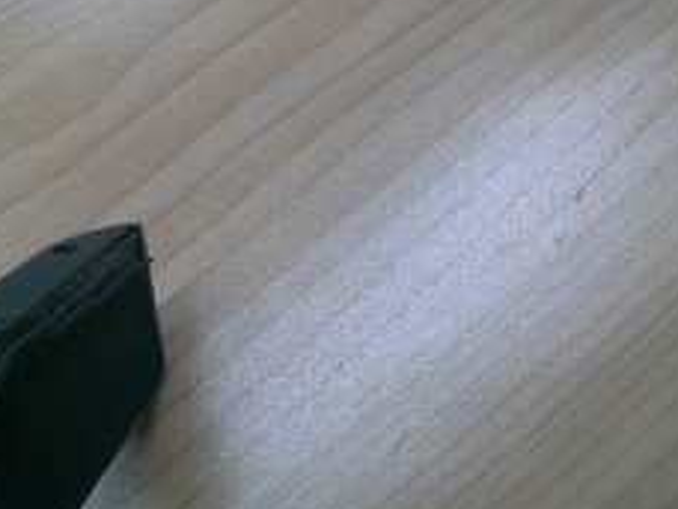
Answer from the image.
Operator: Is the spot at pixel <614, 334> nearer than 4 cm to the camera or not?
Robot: no
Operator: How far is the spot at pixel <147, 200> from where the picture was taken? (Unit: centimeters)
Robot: ~11.3 cm
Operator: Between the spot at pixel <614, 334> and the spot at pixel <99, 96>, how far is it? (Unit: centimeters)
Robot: ~9.8 cm
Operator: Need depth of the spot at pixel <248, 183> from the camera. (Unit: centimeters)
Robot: ~11.3 cm
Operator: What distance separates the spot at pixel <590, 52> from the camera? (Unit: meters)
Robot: ~0.117 m
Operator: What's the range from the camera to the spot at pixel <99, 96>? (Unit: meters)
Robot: ~0.123 m
